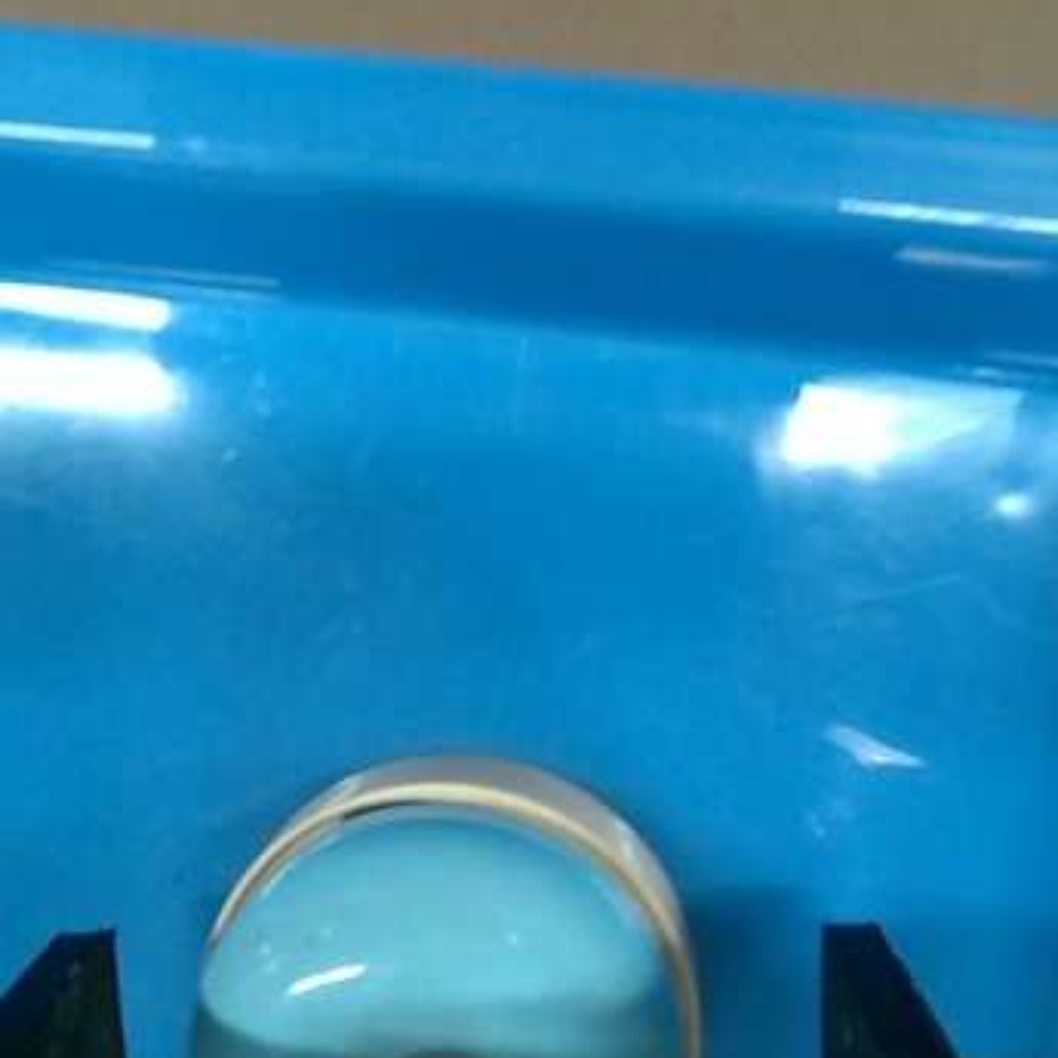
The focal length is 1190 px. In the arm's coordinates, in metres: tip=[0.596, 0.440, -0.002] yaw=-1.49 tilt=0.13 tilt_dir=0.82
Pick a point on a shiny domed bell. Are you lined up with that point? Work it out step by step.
Shiny domed bell: pixel (444, 988)
Going straight down, the gripper lands at: (470, 948)
Gap right in the image ≈ 0.003 m
Gap up in the image ≈ 0.011 m (measured parallel to the ground, though from here the point appears below the landing spot)
Image right, in the arm's axes = (cos(yaw), sin(yaw)) = (cos(-1.49), sin(-1.49)) = (0.081, -0.997)
Image up, in the arm's axes = (-sin(yaw), cos(yaw)) = (0.997, 0.081)
Move = gap right × image right + gap up × image up = 0.003 × (0.081, -0.997) + 0.011 × (0.997, 0.081) = (0.011, -0.002) m
New position = tip + move = (0.596, 0.440) + (0.011, -0.002) = (0.607, 0.438) m
Length of the move = √(0.011² + (-0.002)²) = 0.011 m
Lined up (within 0.02 m)? 0.011 < 0.02, so yes
